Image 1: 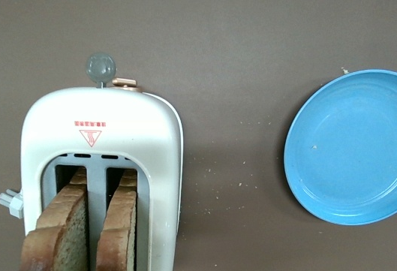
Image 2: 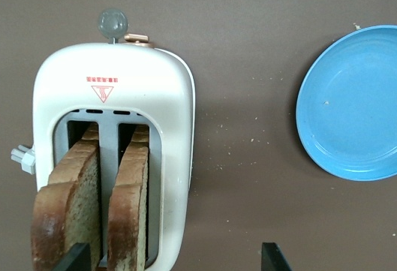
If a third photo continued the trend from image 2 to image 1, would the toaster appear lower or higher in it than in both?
lower

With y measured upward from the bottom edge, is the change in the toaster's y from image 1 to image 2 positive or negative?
positive

